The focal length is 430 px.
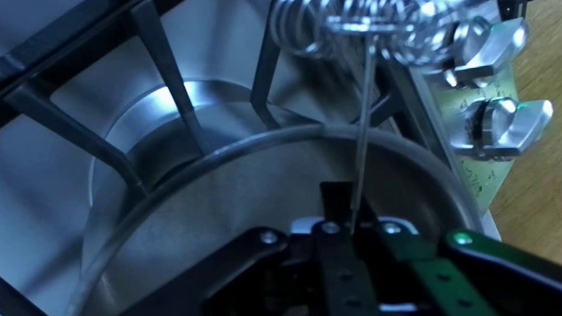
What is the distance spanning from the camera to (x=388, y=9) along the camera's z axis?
0.127 meters

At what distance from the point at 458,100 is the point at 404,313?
263 millimetres

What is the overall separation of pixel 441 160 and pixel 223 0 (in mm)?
190

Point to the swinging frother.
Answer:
(365, 107)

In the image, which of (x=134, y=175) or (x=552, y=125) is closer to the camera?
(x=134, y=175)

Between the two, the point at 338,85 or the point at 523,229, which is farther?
the point at 523,229

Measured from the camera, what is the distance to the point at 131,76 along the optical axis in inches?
10.78

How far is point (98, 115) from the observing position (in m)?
0.275

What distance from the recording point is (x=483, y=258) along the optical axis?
0.377 ft

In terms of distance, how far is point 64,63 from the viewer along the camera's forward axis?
212 millimetres

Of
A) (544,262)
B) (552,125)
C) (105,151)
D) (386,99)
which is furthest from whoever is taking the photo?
(552,125)

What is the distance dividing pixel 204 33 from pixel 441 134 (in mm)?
181

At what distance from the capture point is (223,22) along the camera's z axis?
286 mm

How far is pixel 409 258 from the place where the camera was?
109 millimetres

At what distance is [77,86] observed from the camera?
263 mm

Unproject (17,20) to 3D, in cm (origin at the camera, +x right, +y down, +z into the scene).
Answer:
(-14.5, -7.6, 22.9)

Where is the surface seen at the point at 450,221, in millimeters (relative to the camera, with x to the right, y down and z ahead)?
(71, 27, 184)

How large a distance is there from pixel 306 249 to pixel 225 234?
10.9cm
